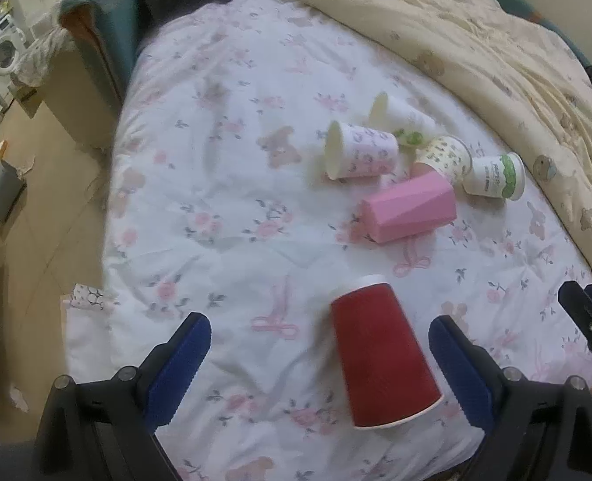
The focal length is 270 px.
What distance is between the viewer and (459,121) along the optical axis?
0.362 metres

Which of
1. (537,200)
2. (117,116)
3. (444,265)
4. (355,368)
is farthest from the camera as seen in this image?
(117,116)

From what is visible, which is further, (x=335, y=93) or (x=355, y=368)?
(x=335, y=93)

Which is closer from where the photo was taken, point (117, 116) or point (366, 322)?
point (366, 322)

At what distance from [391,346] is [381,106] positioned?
28.7 cm

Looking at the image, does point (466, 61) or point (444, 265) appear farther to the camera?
point (466, 61)

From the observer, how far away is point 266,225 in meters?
0.293

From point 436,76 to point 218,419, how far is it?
0.614m

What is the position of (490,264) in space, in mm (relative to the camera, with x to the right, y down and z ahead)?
(262, 33, 297)

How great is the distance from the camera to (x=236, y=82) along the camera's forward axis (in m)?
0.359

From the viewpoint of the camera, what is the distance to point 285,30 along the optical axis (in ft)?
1.372

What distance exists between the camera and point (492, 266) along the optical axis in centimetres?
29.6

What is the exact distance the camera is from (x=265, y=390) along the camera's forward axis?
0.761 ft

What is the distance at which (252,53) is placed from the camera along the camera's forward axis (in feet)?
1.259

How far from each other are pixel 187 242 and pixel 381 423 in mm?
253

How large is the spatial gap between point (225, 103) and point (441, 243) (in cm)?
35.0

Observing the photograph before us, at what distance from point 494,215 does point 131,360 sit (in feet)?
1.621

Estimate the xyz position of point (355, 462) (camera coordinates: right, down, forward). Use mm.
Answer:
(54, 225, 198)

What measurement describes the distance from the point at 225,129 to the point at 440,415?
43.5cm

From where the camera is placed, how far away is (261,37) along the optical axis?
1.316 feet

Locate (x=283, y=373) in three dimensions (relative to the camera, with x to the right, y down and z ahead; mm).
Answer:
(-14, 128, 239)

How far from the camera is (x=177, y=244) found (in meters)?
0.272

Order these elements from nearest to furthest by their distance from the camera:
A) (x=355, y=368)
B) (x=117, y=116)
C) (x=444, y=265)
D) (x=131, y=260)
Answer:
(x=355, y=368)
(x=131, y=260)
(x=444, y=265)
(x=117, y=116)
